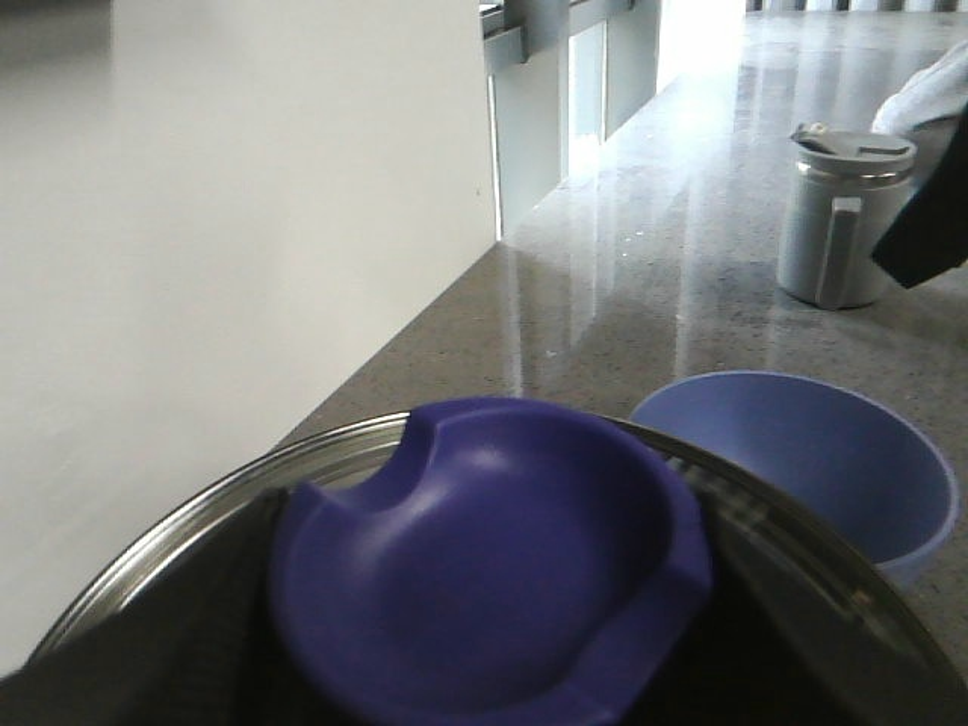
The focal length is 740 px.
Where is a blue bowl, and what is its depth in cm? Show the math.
Position in the image: (511, 575)
Endpoints: (273, 562), (708, 562)
Apparent size = 708 - 273 = 435 px
Actual size: about 5.6 cm
Distance from the camera = focal length * actual size / apparent size = 740 * 5.6 / 435 = 9.5 cm
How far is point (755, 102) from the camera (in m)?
1.20
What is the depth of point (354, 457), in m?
0.18
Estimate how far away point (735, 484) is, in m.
0.18
